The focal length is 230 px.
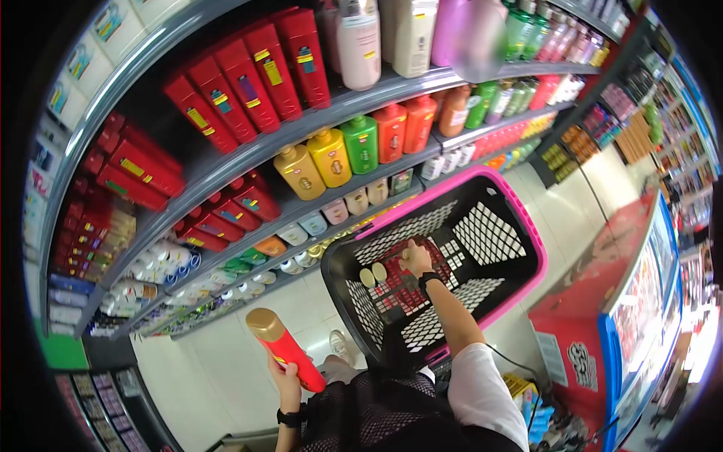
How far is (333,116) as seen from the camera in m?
0.411

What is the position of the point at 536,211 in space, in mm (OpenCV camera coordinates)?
(1255, -176, 1486)

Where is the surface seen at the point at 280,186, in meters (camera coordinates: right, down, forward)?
(-0.280, -0.138, 0.627)

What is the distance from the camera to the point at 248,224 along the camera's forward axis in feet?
2.039

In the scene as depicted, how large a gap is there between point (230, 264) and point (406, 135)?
0.818 meters

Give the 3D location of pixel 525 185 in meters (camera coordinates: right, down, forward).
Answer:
(1.193, -0.382, 1.539)

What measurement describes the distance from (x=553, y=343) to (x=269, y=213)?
162.5cm

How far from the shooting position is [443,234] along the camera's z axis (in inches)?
38.84

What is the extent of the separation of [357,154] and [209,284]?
886 millimetres

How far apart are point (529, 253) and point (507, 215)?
0.137 meters

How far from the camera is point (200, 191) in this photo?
35.4 centimetres

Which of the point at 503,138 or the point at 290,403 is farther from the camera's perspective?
the point at 503,138

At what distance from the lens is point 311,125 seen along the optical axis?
15.97 inches

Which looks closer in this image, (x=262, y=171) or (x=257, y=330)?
(x=257, y=330)

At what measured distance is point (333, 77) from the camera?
0.389 m

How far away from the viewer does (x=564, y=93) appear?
804mm

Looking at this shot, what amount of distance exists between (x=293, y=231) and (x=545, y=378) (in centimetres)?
188.3

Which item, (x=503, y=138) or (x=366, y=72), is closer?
(x=366, y=72)

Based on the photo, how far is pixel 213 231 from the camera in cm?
52.8

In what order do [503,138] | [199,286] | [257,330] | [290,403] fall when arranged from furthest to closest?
[503,138] → [199,286] → [290,403] → [257,330]

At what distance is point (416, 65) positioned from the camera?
36.1cm

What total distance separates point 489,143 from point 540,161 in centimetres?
93.1

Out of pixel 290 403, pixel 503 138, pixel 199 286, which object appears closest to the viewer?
pixel 290 403
